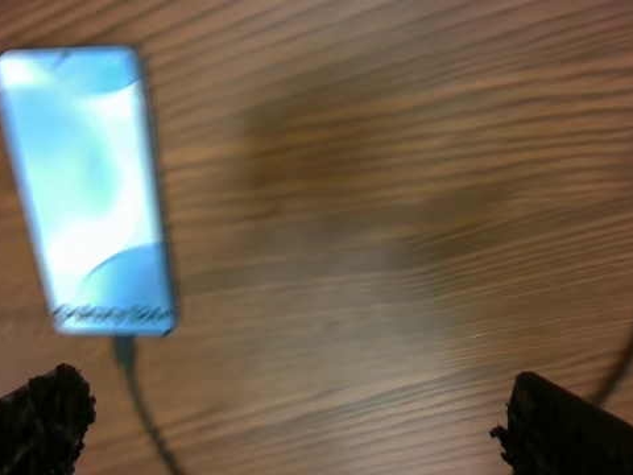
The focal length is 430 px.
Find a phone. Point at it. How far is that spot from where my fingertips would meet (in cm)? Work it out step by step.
Where the fingertips would meet: pixel (302, 392), depth ≈ 9.5 cm
Phone: pixel (67, 90), depth ≈ 20.8 cm
Ahead = object depth - fingertip depth = 20.8 - 9.5 = 11.3 cm
Right of the fingertips ≈ -11.5 cm
Down from the fingertips ≈ -10.6 cm
Straight-line distance = √(ahead² + right² + down²) = √(11.3² + (-11.5)² + (-10.6)²) = 19.3 cm
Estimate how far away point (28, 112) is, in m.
0.213
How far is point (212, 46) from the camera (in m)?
0.206
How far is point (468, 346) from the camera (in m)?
0.250
